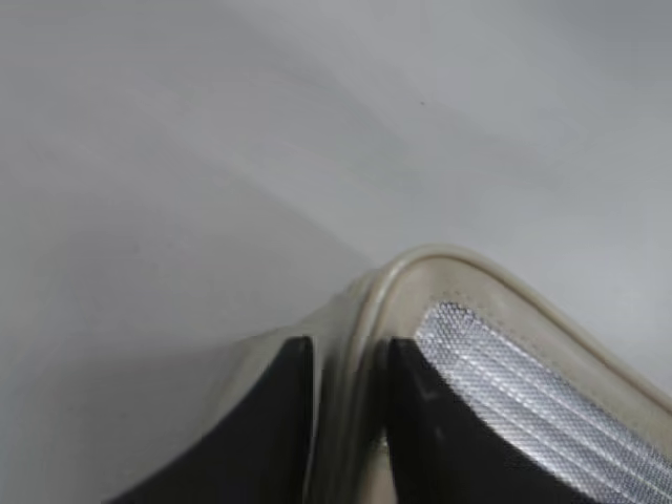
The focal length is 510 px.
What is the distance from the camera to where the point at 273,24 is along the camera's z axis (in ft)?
0.975

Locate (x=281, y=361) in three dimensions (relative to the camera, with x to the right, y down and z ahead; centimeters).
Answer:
(-1.1, 2.5, 10.3)

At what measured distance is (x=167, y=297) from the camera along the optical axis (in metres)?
0.243

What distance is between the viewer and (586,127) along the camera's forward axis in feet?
1.168

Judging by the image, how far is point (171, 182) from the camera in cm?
25.7

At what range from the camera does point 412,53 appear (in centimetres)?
32.4

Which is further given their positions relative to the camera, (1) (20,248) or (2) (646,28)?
(2) (646,28)

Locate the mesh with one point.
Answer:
[525,390]

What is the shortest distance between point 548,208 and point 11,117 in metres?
0.301

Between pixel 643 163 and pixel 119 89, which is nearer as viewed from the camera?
pixel 119 89

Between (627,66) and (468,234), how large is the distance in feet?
0.658

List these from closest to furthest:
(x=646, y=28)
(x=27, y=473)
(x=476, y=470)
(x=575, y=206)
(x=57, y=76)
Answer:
(x=476, y=470) < (x=27, y=473) < (x=57, y=76) < (x=575, y=206) < (x=646, y=28)

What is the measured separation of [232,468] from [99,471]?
18.5cm

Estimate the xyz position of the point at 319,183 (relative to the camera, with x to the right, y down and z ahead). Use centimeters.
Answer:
(-0.9, -2.8, 28.2)

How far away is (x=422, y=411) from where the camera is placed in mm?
86

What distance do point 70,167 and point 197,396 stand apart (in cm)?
12.2

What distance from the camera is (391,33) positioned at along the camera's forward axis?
1.059 ft

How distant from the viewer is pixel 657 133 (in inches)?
14.84
